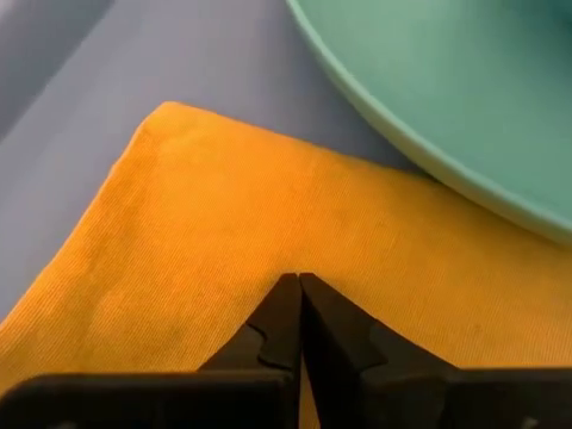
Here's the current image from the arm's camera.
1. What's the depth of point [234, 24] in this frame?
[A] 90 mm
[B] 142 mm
B
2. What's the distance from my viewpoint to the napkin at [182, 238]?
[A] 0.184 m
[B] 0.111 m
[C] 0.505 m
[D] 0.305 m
B
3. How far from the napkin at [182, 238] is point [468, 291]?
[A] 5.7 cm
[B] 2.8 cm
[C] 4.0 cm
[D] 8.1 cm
D
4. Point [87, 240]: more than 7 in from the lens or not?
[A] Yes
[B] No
B
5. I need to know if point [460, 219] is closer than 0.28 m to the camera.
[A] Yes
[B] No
A
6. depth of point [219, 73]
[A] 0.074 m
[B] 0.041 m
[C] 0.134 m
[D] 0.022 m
C
